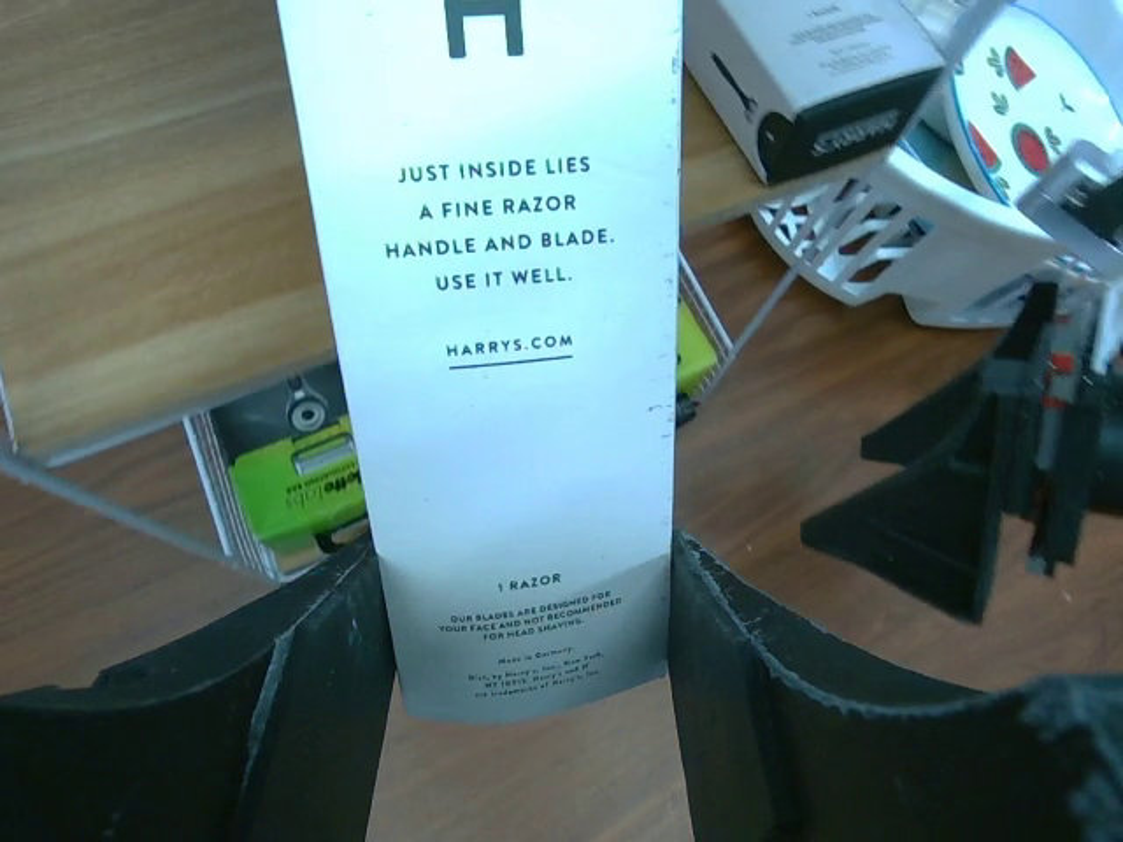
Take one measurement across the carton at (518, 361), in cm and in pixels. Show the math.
Physical size ≈ 5.2 cm
Edges: (341, 361), (676, 361)
Apparent size = 676 − 341 = 335 px
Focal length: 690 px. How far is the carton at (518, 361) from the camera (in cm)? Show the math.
Depth = focal length × physical size / apparent size = 690 × 5.2 / 335 = 10.7 cm
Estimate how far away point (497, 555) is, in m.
0.12
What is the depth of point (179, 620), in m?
0.40
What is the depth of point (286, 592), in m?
0.10
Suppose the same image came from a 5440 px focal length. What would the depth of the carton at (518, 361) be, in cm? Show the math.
Depth = focal length × physical size / apparent size = 5440 × 5.2 / 335 = 84.4 cm
